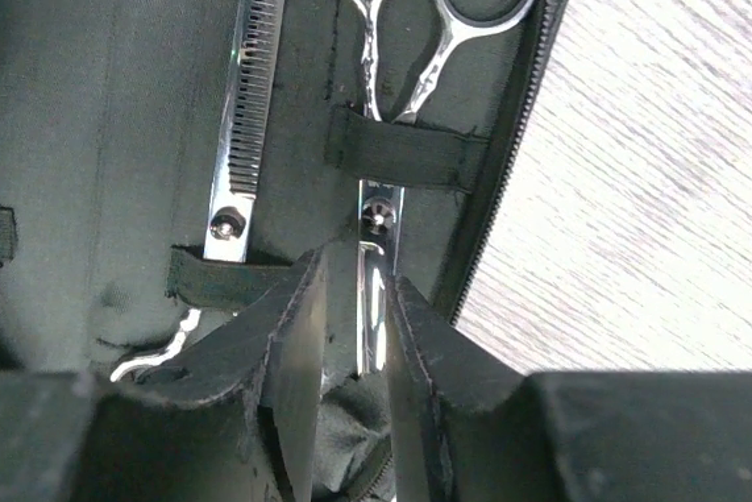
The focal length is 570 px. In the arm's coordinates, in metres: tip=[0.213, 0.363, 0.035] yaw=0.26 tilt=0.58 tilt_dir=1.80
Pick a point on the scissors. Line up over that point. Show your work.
Scissors: at (379, 195)
Going straight down, the gripper lands at: (345, 265)
Offset right in the picture: about 0.010 m
Offset up in the picture: about 0.021 m
Picture right, in the arm's axes = (cos(yaw), sin(yaw)) = (cos(0.26), sin(0.26)) = (0.966, 0.257)
Picture up, in the arm's axes = (-sin(yaw), cos(yaw)) = (-0.257, 0.966)
Move = offset right * picture right + offset up * picture up = 0.010 * (0.966, 0.257) + 0.021 * (-0.257, 0.966) = (0.004, 0.023) m
Goal = tip + move = (0.213, 0.363) + (0.004, 0.023) = (0.217, 0.386) m
Length of the move = sqrt(0.004^2 + 0.023^2) = 0.023 m
Lined up already (within 0.02 m)? 0.023 >= 0.02, so no
